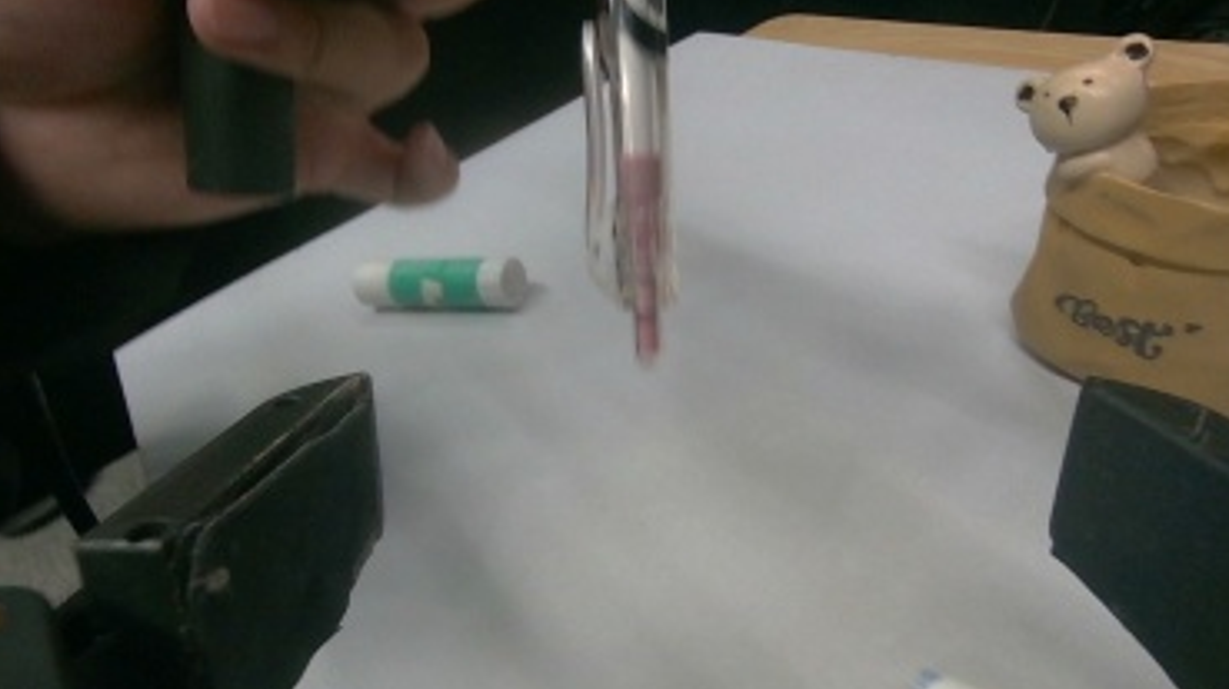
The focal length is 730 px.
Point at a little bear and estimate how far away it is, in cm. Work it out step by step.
Location: (1080, 104)
Endpoints: (1082, 65), (1117, 172)
Apparent size = √((1117 − 1082)² + (172 − 65)²) = 113 px
Actual size ≈ 3.0 cm
Depth = focal length × actual size ÷ apparent size = 730 × 3.0 ÷ 113 = 19.4 cm
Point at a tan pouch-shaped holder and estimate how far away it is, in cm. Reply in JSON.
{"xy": [1184, 284], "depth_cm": 19.0}
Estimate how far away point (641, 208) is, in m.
0.126
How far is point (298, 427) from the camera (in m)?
0.074
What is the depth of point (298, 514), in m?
0.070
